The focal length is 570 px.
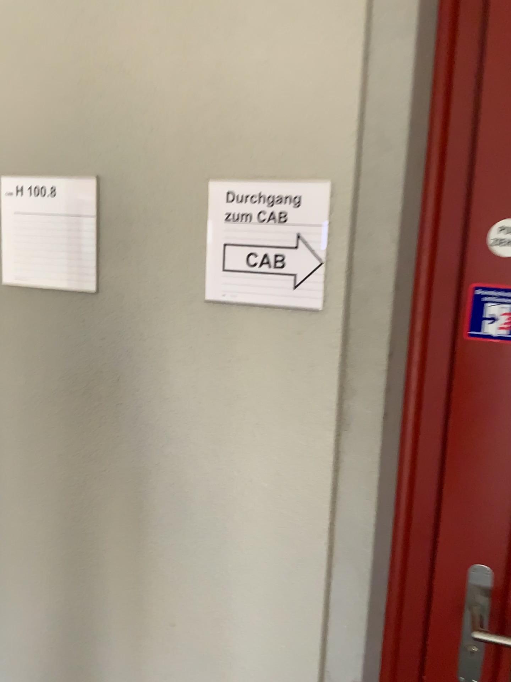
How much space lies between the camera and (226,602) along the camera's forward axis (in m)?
1.08

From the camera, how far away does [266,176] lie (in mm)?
952

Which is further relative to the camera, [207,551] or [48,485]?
[48,485]

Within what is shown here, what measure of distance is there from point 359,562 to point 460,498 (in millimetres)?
206

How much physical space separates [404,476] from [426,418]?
0.11m

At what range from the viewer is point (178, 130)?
3.24 ft

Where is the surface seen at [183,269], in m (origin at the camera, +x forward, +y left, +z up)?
(1.02, 0.13, 0.12)

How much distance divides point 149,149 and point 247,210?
0.21 m

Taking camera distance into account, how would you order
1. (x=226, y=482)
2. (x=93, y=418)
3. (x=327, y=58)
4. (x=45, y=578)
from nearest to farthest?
(x=327, y=58)
(x=226, y=482)
(x=93, y=418)
(x=45, y=578)

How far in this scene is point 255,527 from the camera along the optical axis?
1.04 meters

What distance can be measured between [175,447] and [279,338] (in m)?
0.29

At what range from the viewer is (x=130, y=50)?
1.00 m

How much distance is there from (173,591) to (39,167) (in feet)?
2.80

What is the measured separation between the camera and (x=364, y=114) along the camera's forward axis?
33.9 inches

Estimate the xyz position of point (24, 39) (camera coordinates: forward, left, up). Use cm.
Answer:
(106, 43, 55)

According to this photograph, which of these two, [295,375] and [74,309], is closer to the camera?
[295,375]

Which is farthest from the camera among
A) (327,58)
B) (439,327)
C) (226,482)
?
(226,482)

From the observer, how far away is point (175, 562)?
3.61ft

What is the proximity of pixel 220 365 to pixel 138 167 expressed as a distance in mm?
382

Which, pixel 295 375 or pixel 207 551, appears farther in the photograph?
pixel 207 551

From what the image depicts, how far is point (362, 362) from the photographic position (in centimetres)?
90

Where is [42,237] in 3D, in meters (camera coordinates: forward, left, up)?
(1.10, 0.41, 0.19)

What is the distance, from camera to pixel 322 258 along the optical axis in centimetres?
93
